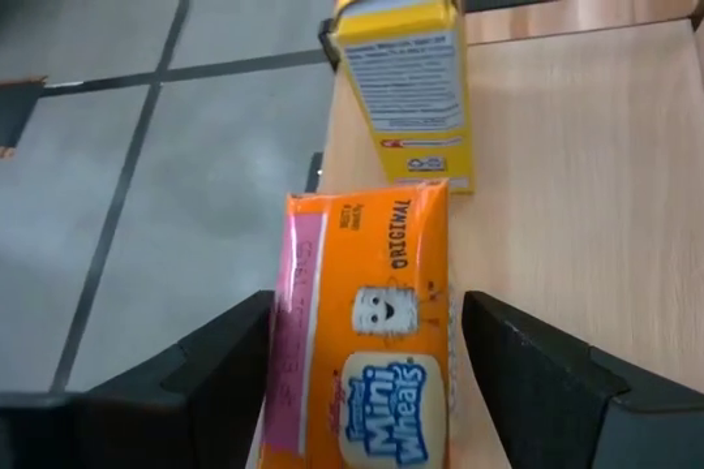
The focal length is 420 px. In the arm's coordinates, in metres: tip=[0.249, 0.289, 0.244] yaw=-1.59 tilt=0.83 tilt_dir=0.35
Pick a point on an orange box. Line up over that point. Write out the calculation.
Orange box: pixel (365, 340)
Going straight down, the gripper lands at: (375, 311)
Error right in the picture ≈ 0.004 m
Error up in the picture ≈ -0.011 m
Picture right, in the arm's axes = (cos(yaw), sin(yaw)) = (cos(-1.59), sin(-1.59)) = (-0.019, -1.000)
Picture up, in the arm's axes = (-sin(yaw), cos(yaw)) = (1.000, -0.019)
Move = error right × picture right + error up × picture up = 0.004 × (-0.019, -1.000) + (-0.011) × (1.000, -0.019) = (-0.011, -0.004) m
Goal = tip + move = (0.249, 0.289) + (-0.011, -0.004) = (0.238, 0.285) m
Length of the move = √((-0.011)² + (-0.004)²) = 0.012 m
Lined up to begin with (within 0.02 m)? 0.012 < 0.02, so yes
